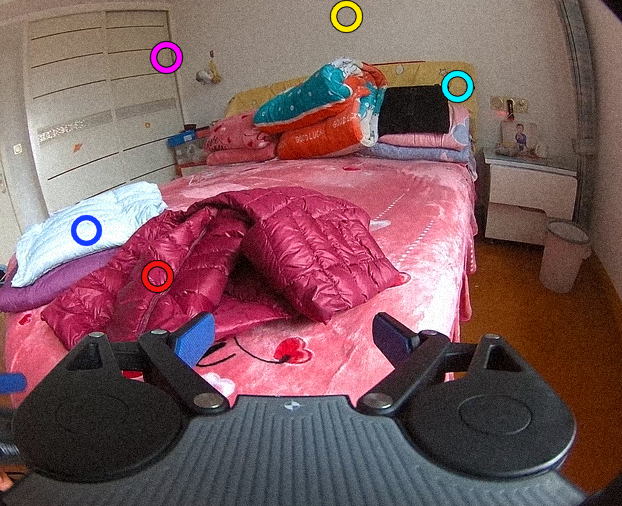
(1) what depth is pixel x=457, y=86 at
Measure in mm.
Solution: 1162
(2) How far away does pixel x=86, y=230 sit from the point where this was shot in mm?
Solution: 467
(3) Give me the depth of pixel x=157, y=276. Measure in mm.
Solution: 362
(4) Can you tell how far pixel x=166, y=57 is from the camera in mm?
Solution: 2094
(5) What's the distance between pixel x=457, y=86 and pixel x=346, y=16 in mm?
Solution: 827
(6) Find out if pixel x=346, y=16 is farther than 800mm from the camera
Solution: Yes.
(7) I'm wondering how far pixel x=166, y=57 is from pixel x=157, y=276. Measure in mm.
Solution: 2808
